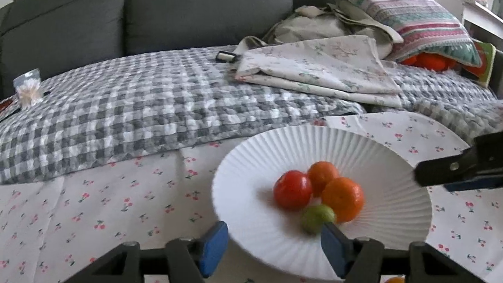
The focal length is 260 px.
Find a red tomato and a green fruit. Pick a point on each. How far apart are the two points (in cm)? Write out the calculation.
Red tomato: at (293, 187), depth: about 24.0 cm
Green fruit: at (315, 215), depth: about 21.5 cm
Difference in the image plane: about 2.7 cm
Depth difference = 24.0 - 21.5 = 2.5 cm
Total distance = sqrt(difference in the image plane^2 + depth difference^2) = sqrt(2.7^2 + 2.5^2) = 3.7 cm
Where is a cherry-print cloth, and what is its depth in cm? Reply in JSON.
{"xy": [56, 224], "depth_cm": 21.9}
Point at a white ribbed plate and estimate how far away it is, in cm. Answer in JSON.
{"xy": [395, 215], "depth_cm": 22.6}
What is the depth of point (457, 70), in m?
0.63
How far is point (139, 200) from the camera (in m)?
0.26
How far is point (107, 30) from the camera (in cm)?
61.7
